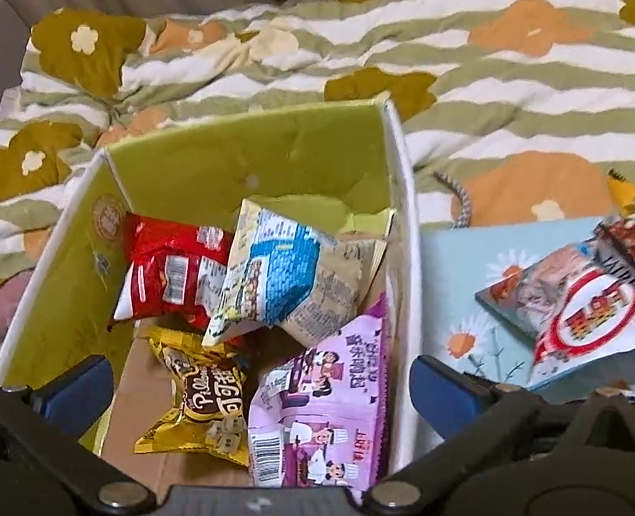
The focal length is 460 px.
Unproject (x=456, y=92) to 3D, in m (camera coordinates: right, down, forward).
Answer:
(0.249, -0.286, 0.750)

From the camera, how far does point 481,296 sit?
0.337 m

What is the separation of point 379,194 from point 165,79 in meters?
0.828

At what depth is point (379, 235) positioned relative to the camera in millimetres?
382

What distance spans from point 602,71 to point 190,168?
2.635 ft

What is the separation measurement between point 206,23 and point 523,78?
86.2 cm

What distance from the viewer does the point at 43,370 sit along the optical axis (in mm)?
280

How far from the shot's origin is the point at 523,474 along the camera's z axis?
59 millimetres

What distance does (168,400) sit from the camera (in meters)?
0.345

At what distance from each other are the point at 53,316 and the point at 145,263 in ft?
0.267

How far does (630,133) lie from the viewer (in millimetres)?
628

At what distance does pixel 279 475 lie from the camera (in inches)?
9.59

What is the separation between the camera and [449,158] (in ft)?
2.274

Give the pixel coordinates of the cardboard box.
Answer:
(400,216)

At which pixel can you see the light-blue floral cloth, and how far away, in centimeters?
[456,291], 35.7 centimeters

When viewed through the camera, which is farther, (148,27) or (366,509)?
(148,27)

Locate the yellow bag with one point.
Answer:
(204,396)

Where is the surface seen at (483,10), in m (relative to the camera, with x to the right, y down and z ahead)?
(0.392, -0.550, 0.894)

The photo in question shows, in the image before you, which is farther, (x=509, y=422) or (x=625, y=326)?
(x=625, y=326)

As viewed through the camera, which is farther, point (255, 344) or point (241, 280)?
point (255, 344)
